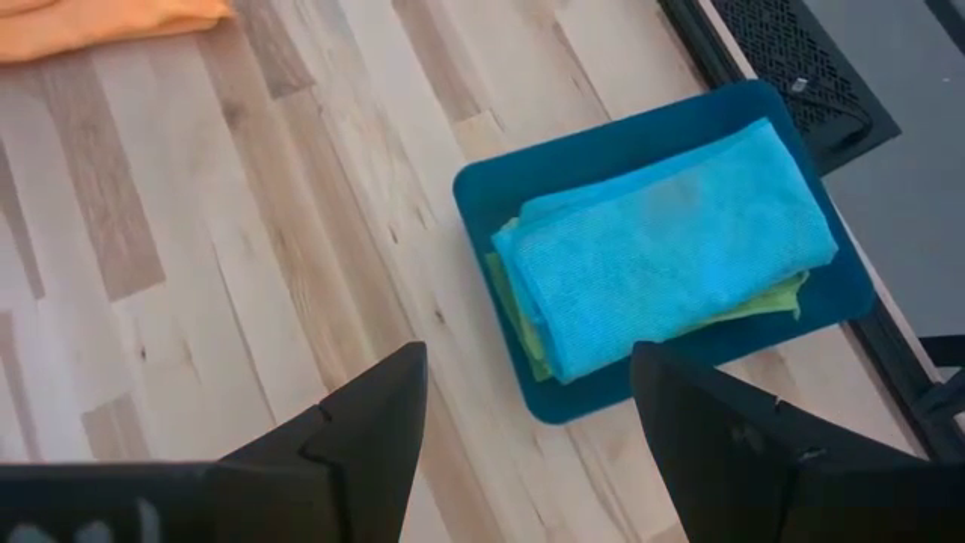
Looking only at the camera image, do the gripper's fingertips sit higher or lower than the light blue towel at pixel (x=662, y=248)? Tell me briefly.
In the camera image, the gripper's fingertips appear lower than the light blue towel at pixel (x=662, y=248).
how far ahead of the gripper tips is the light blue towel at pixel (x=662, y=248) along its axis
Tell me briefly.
Still 0.207 m.
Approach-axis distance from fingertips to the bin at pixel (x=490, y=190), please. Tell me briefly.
Approximately 0.254 m.
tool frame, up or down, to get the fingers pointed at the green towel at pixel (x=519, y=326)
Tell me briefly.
Move the gripper down.
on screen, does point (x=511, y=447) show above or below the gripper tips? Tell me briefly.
Point (x=511, y=447) appears below the gripper tips in the photo.
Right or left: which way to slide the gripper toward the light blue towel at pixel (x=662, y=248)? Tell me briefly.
It's right for the light blue towel at pixel (x=662, y=248).
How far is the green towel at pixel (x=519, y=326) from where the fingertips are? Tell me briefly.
The gap is 0.228 m.
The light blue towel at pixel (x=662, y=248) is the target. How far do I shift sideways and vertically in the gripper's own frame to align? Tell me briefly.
The gripper should go 0.105 m right and 0.040 m down.
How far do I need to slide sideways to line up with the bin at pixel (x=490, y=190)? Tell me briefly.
0.006 m left, approximately.
